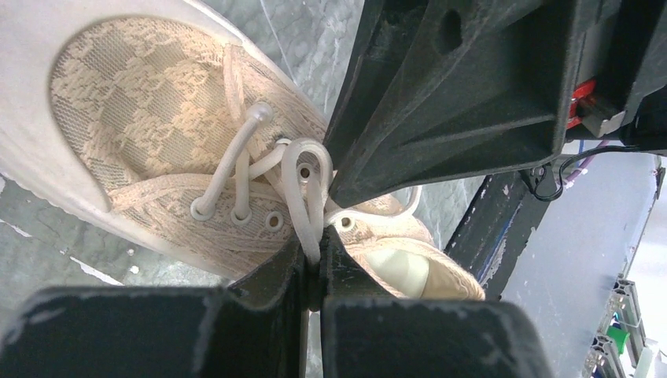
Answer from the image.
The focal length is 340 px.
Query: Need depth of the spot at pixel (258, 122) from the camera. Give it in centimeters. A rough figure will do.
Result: 13 cm or so.
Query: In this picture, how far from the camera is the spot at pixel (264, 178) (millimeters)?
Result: Depth: 138 mm.
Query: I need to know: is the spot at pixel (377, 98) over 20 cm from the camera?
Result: Nope.
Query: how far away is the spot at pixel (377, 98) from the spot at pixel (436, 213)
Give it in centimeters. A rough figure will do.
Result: That's roughly 18 cm.
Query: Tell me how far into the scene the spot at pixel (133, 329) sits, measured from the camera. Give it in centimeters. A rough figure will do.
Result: 3 cm, roughly.
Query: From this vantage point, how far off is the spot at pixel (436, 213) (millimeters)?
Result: It's 286 mm away.
